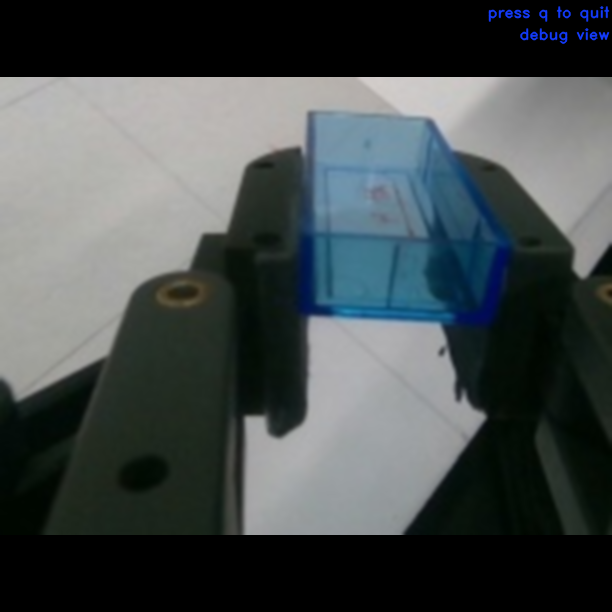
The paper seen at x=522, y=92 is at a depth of 27.9 cm.
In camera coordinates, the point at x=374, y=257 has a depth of 8.8 cm.
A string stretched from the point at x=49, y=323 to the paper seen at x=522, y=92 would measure 22.5 cm.
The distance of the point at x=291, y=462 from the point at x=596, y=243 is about 15.5 cm.
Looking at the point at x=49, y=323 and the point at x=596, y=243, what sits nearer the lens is the point at x=49, y=323.
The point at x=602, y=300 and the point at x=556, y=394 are 1.6 cm apart.
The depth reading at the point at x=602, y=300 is 7.9 cm.
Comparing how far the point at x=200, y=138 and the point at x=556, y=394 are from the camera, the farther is the point at x=200, y=138.
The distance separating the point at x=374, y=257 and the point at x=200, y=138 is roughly 16.5 cm.
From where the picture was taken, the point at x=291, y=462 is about 18.8 cm away.
